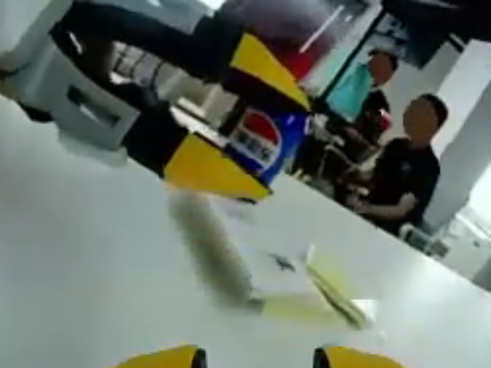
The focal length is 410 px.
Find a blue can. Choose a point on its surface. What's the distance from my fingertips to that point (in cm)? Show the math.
Where the fingertips would meet: at (293, 326), depth ≈ 12.8 cm
Blue can: at (263, 143), depth ≈ 40.4 cm
Forward = object depth - fingertip depth = 40.4 - 12.8 = 27.6 cm
Right of the fingertips ≈ -0.7 cm
Down from the fingertips ≈ -6.9 cm
Straight-line distance = √(forward² + right² + down²) = √(27.6² + (-0.7)² + (-6.9)²) = 28.5 cm
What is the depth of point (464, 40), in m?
4.404
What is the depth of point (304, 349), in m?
0.255
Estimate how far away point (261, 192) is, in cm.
18.4
